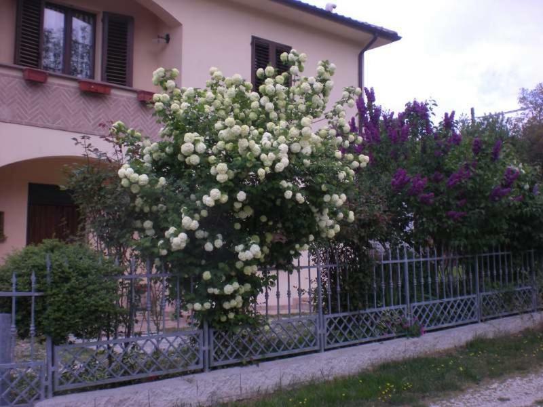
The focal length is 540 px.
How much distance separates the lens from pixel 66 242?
5.02m

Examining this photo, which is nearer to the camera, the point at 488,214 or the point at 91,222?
the point at 91,222

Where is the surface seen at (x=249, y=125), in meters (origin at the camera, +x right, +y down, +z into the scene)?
(-0.22, -0.78, 5.30)

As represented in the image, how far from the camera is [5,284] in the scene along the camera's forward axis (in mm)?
4277

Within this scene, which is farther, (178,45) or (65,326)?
(178,45)

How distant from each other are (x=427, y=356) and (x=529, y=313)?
9.31 ft

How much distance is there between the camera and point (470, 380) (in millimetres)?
5922

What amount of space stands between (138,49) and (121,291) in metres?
6.83

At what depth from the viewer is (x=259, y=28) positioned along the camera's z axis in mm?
11305

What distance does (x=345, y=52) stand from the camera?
12.8m

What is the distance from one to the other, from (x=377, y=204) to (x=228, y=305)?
2373mm

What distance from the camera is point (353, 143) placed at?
6.89 m

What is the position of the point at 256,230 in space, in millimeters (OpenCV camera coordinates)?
(-152, 268, 5344)

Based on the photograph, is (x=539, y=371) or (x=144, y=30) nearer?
(x=539, y=371)

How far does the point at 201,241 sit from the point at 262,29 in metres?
7.65

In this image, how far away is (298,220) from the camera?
17.1 ft

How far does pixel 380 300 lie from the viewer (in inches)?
269

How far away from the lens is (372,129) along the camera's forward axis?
300 inches

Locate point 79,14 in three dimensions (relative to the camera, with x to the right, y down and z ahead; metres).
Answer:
(-3.54, -3.47, 9.84)

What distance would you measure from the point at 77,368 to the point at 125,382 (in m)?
0.55

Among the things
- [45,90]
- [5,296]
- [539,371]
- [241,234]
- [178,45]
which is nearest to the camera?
[5,296]

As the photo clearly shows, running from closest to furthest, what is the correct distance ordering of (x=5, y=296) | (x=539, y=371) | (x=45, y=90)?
(x=5, y=296)
(x=539, y=371)
(x=45, y=90)

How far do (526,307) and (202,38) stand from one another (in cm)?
753
